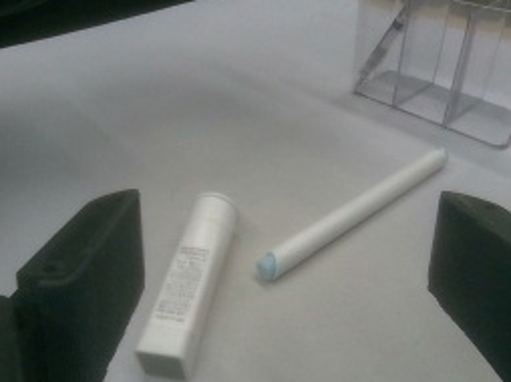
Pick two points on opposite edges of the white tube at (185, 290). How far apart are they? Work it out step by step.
Actual size ≈ 8.8 cm
Endpoints: (160, 375), (214, 194)
Size in the image = √((214 − 160)² + (375 − 194)²) = 189 px
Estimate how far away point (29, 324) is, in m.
0.07
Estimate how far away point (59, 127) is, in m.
0.33
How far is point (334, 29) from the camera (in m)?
0.48
